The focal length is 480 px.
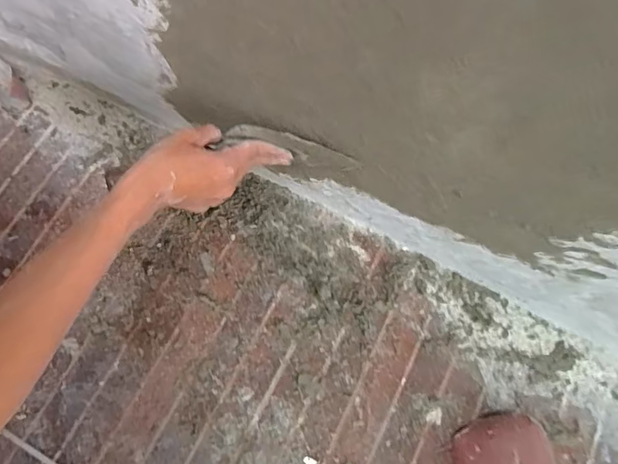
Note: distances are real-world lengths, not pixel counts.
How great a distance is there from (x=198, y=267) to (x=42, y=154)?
249mm

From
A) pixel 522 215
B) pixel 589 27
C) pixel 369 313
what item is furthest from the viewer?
pixel 369 313

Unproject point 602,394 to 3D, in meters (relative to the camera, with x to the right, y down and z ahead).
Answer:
(0.310, 0.173, 0.565)

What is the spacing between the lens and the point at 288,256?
56.1 centimetres

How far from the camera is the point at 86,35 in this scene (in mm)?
473

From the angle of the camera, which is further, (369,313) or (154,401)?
(369,313)

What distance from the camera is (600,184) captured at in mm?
356

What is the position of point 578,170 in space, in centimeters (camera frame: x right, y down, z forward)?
(18.3, -4.3, 35.2)

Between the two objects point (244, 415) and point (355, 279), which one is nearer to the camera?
point (244, 415)

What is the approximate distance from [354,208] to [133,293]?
0.27 m

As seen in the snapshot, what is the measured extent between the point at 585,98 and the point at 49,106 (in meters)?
0.58

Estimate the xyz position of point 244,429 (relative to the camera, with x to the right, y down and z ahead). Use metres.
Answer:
(-0.069, 0.205, 0.502)

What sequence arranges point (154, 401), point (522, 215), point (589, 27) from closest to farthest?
point (589, 27), point (522, 215), point (154, 401)

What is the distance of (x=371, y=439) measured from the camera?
51.6 centimetres

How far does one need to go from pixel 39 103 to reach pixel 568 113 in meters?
0.59

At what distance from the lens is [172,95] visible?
50.8 centimetres

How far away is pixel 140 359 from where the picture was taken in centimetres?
50.4

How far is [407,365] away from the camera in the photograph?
540 millimetres

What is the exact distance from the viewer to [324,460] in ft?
1.65

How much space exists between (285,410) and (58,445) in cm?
23.6

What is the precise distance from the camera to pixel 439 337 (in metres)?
0.56

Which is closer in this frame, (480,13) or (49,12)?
(480,13)

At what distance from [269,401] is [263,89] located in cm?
32.3
